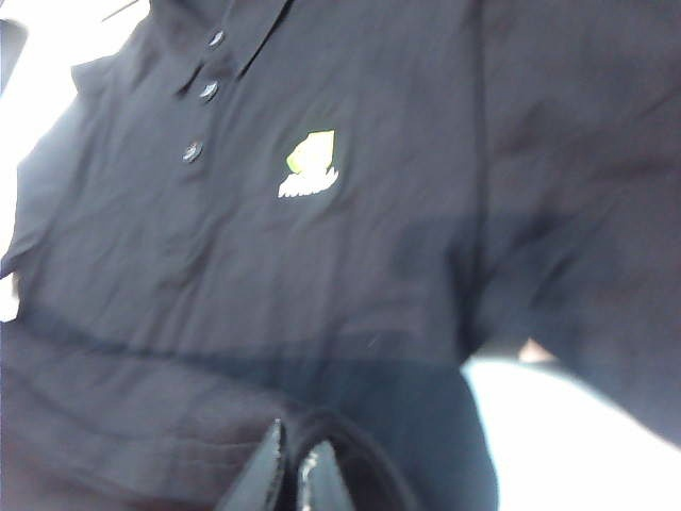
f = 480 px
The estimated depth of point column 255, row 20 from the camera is 13 in.
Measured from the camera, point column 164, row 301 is 13 in away.
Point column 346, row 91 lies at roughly 11 in from the camera.
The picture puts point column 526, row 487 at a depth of 7 in.
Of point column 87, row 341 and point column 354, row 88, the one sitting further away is point column 87, row 341.
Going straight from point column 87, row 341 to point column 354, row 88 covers 11 in.
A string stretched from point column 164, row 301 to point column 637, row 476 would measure 11 in.
